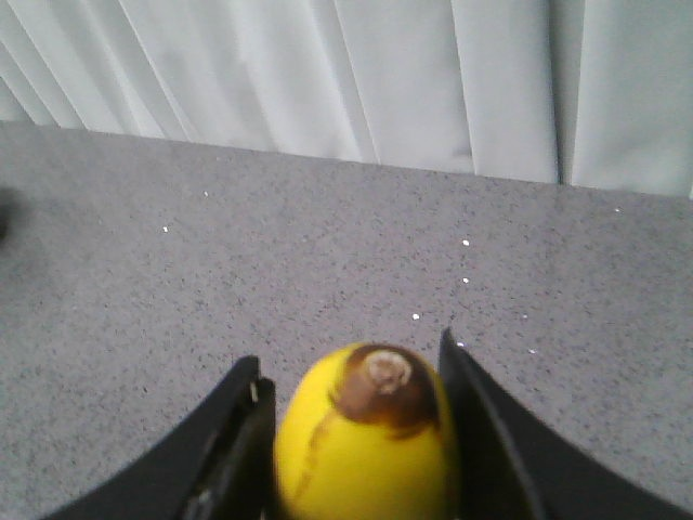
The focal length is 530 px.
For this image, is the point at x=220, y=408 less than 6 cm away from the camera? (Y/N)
N
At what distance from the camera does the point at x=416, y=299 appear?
45.3 cm
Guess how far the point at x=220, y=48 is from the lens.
61.6 cm
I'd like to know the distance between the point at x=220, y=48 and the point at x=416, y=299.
37.7 cm
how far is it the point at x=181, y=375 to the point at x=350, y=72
33.2 cm
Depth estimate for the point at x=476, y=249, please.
48.0 cm
